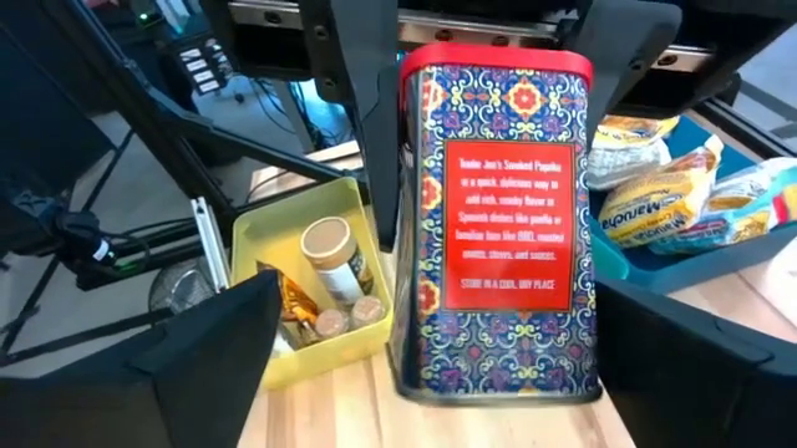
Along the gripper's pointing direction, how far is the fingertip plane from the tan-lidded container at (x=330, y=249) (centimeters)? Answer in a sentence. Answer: Looking down the gripper's axis, the fingertips are behind the tan-lidded container at (x=330, y=249) by 30.3 cm.
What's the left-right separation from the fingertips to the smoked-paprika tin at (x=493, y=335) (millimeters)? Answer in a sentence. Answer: The lateral offset of the smoked-paprika tin at (x=493, y=335) from the gripper fingertips is 10 mm to the right.
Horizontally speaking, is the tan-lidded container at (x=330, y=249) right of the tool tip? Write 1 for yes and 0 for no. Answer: 0
